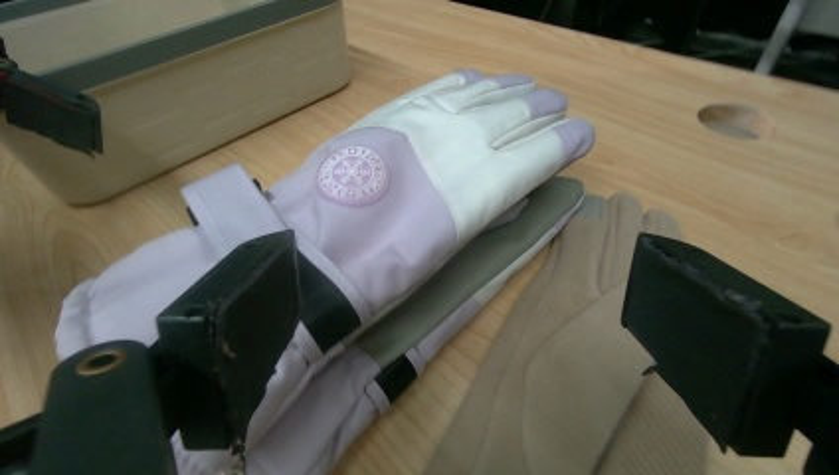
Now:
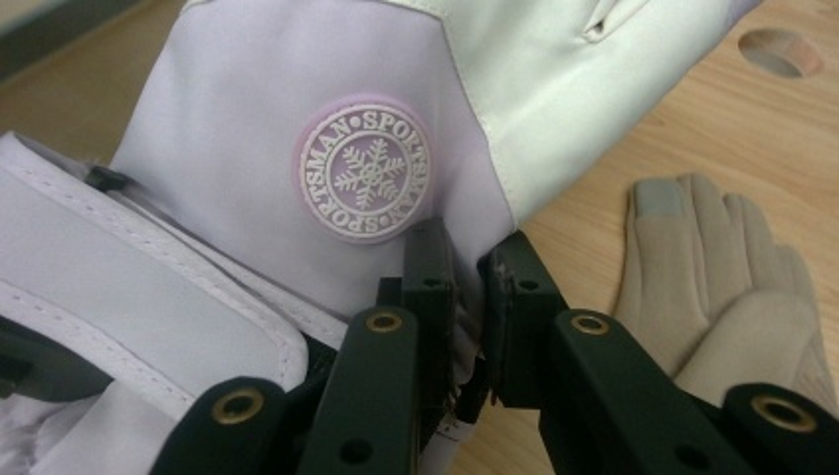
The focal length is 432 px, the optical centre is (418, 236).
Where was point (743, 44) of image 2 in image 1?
[704, 116]
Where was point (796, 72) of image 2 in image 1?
[753, 136]
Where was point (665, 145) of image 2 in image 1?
[611, 178]
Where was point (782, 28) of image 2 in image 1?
[743, 105]
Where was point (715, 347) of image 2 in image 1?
[595, 309]
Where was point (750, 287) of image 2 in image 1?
hidden
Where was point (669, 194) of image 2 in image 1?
[593, 204]
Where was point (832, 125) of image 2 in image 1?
[773, 175]
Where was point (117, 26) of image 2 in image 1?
[196, 56]
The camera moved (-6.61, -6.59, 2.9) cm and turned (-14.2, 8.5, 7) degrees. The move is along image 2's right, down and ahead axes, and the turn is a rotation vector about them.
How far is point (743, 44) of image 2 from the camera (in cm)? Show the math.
In image 1: (704, 116)
Lens distortion: small
Without the rotation = (704, 116) rotated by (14.2, -8.5, -7) degrees = (622, -27)
Disparity in x = 622 − 743 = -121 px
Pixels from centre = 622 − 418 = 204 px
Depth = (focal length × move right − pixels from centre × move ahead) / disparity = (432 × (-6.61) − 204 × 2.9) / (-121) = (-2855.52 − 591.6) / (-121) = -3447.12 / (-121) = 28.5 cm
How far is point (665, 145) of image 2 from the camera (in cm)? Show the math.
In image 1: (611, 178)
Lens distortion: small
Without the rotation = (611, 178) rotated by (14.2, -8.5, -7) degrees = (534, 49)
Disparity in x = 534 − 665 = -131 px
Pixels from centre = 534 − 418 = 116 px
Depth = (focal length × move right − pixels from centre × move ahead) / disparity = (432 × (-6.61) − 116 × 2.9) / (-131) = (-2855.52 − 336.4) / (-131) = -3191.92 / (-131) = 24.4 cm
